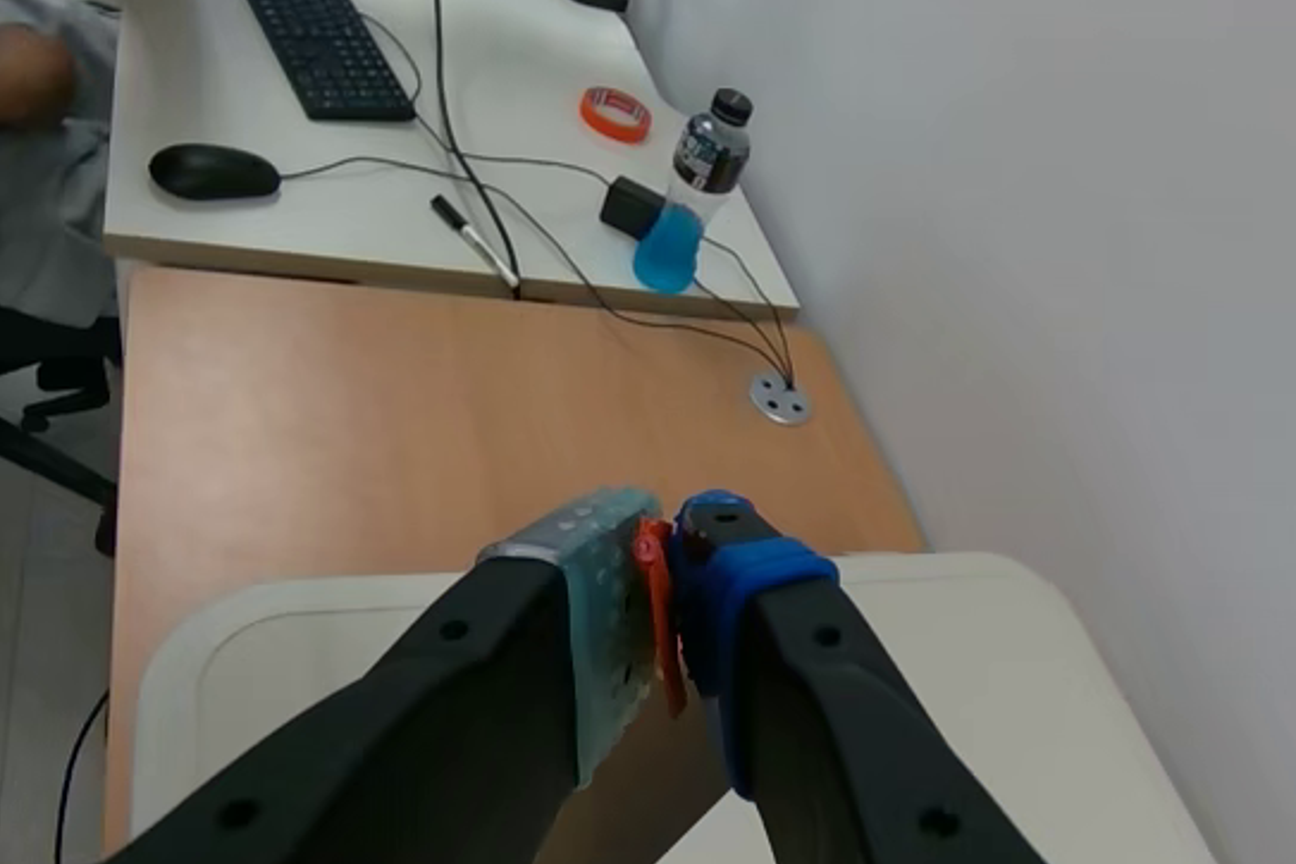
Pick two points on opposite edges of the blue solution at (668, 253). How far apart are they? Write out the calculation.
Physical span ≈ 9.0 cm
Opposite edges: (657, 289), (684, 207)
Apparent span = √((684 − 657)² + (289 − 207)²) = 86 px
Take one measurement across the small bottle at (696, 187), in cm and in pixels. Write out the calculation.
Physical span ≈ 22.2 cm
Opposite edges: (652, 288), (739, 92)
Apparent span = √((739 − 652)² + (288 − 92)²) = 214 px
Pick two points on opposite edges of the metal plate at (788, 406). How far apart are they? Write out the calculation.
Physical span ≈ 6.8 cm
Opposite edges: (753, 384), (808, 417)
Apparent span = √((808 − 753)² + (417 − 384)²) = 64 px
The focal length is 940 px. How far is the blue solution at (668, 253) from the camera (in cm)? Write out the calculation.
Depth = focal length × physical span / apparent span = 940 × 9.0 / 86 = 98.4 cm
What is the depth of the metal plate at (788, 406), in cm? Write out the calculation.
Depth = focal length × physical span / apparent span = 940 × 6.8 / 64 = 99.9 cm
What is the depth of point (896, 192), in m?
0.97
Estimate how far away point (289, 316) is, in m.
0.79
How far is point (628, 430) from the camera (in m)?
0.87
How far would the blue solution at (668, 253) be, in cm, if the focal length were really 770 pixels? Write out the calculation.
Depth = focal length × physical span / apparent span = 770 × 9.0 / 86 = 80.6 cm
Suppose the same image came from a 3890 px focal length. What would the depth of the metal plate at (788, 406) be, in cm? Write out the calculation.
Depth = focal length × physical span / apparent span = 3890 × 6.8 / 64 = 413.3 cm
